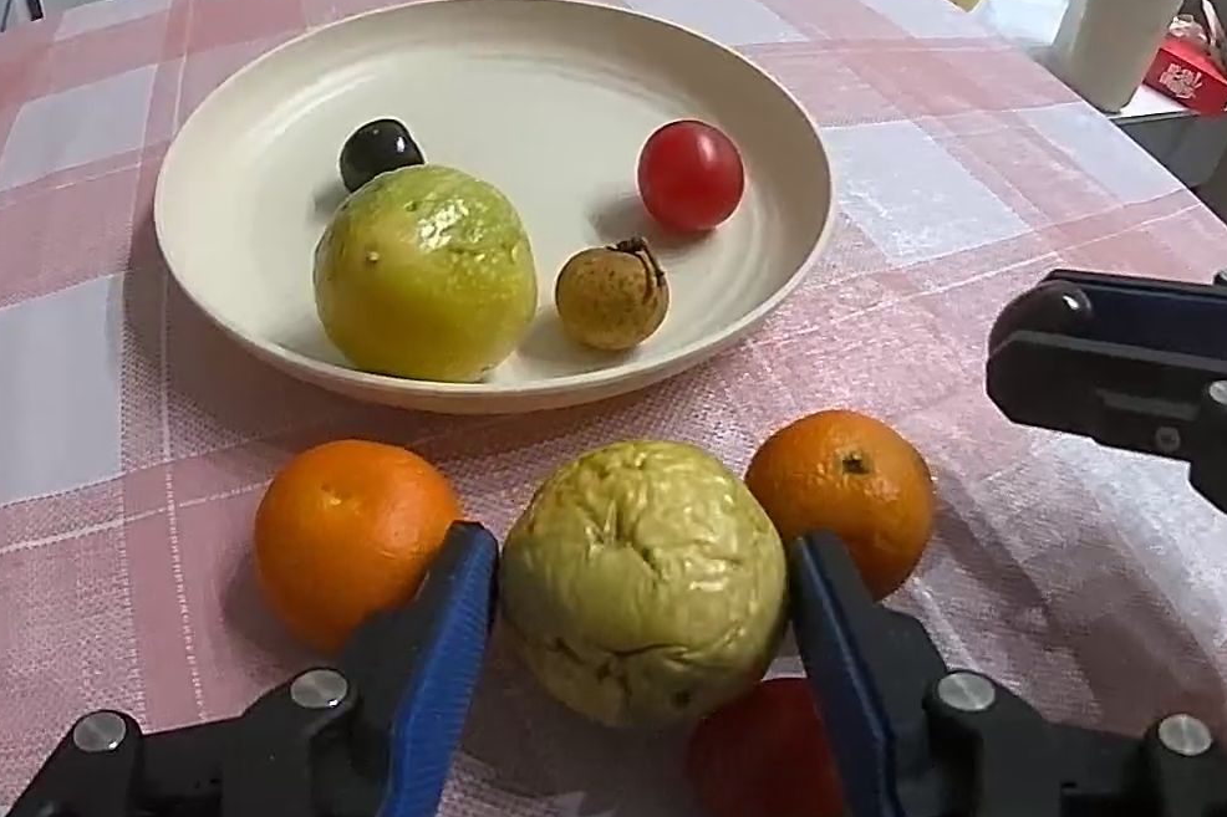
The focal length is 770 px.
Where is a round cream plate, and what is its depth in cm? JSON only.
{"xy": [763, 113], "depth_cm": 26.8}
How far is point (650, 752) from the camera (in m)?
0.139
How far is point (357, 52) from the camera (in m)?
0.281
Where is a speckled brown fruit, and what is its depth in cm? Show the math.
Position in the image: (610, 300)
Opposite edges: (556, 311), (668, 287)
Size in the image = √((668 − 556)² + (311 − 287)²) = 115 px
Real size ≈ 2.9 cm
Distance from the camera = focal length × real size / size in the image = 770 × 2.9 / 115 = 19.4 cm
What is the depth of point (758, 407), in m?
0.203
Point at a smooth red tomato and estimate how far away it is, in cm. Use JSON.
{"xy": [688, 175], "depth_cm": 22.6}
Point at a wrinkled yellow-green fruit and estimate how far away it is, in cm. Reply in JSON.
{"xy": [641, 582], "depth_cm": 9.7}
